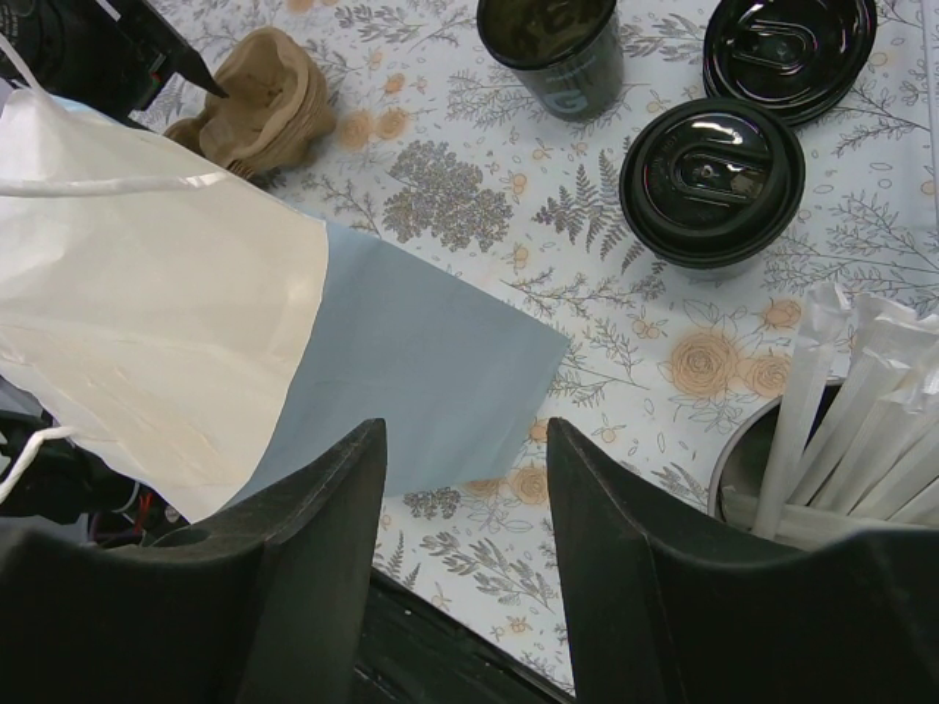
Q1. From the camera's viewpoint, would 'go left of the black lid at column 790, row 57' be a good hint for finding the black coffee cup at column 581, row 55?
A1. Yes.

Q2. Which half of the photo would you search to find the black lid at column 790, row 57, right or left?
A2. Right.

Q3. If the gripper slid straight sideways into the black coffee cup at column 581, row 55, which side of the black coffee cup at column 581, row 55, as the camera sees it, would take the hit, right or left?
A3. Left.

